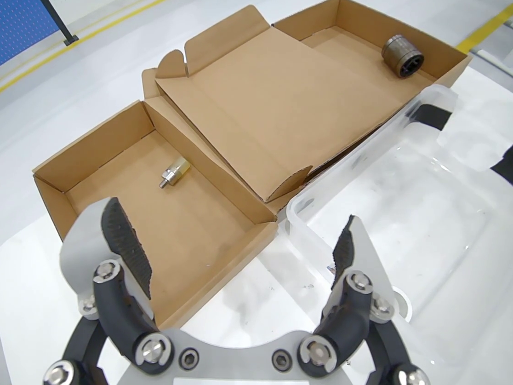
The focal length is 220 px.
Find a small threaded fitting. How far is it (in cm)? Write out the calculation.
Location: (174, 173)
Opposite edges: (159, 187), (186, 160)
Size in the image = √((186 - 159)² + (187 - 160)²) = 38 px
True size ≈ 6.2 cm
Distance = focal length × true size / size in the image = 220 × 6.2 / 38 = 35.9 cm
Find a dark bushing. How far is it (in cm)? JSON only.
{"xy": [403, 56], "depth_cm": 39.6}
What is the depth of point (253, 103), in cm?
36.3
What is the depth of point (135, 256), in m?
0.10
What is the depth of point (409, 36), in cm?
41.1
